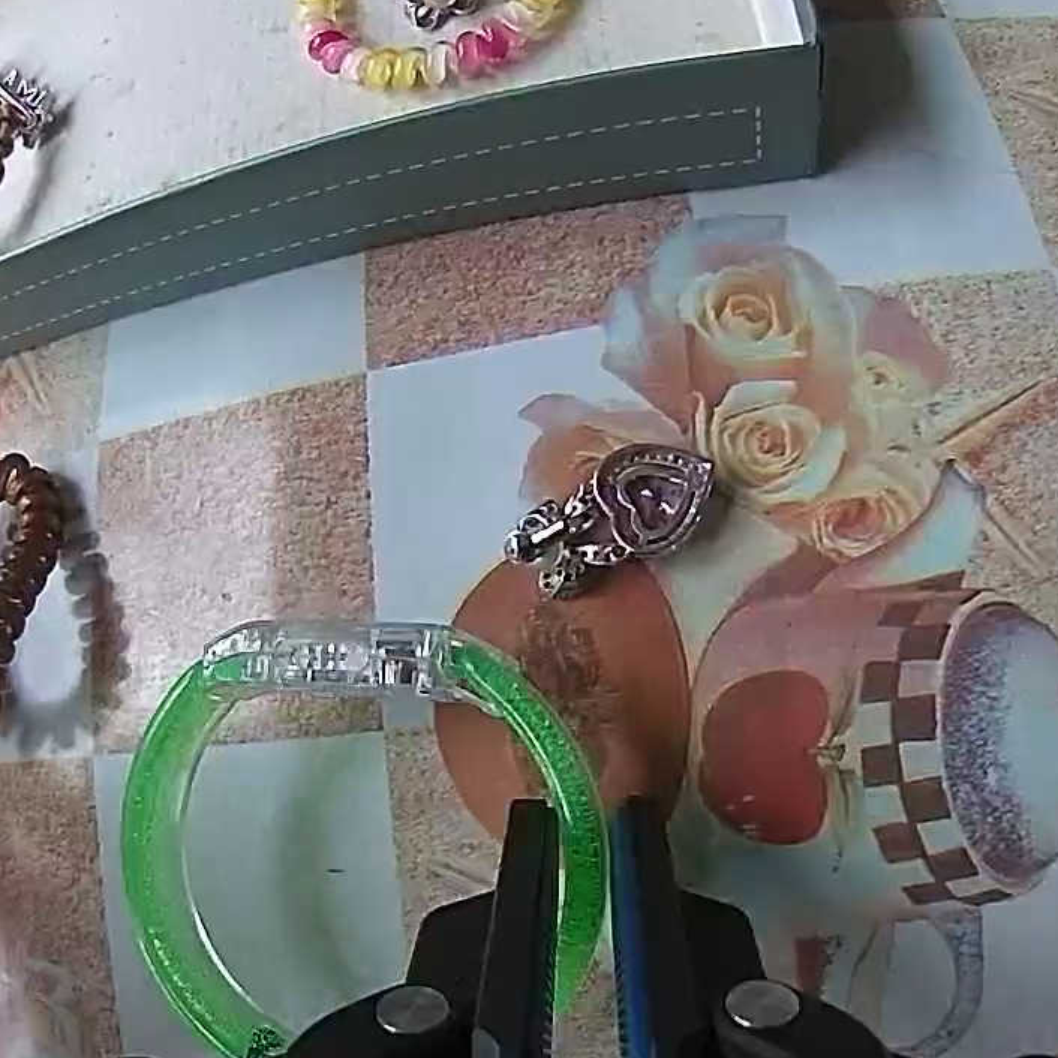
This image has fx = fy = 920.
Query: Looking at the small silver charm at [645, 498], how wide is it?
Result: 1.5 centimetres
Query: How long does the small silver charm at [645, 498] measure from end to end?
Result: 3.2 centimetres
